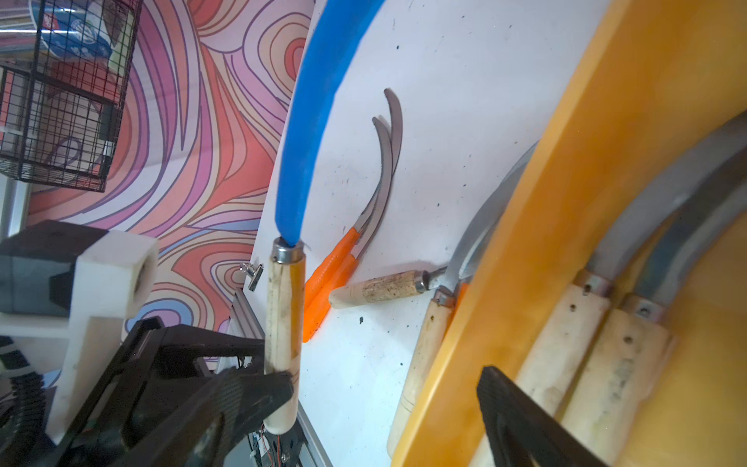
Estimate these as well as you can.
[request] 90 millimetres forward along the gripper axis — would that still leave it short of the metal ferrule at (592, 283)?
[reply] No.
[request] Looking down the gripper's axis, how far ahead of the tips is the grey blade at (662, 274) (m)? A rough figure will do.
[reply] 0.04 metres.
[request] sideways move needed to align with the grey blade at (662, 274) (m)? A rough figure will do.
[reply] Right: 0.14 metres.
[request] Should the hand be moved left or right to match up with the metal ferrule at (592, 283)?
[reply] Right.
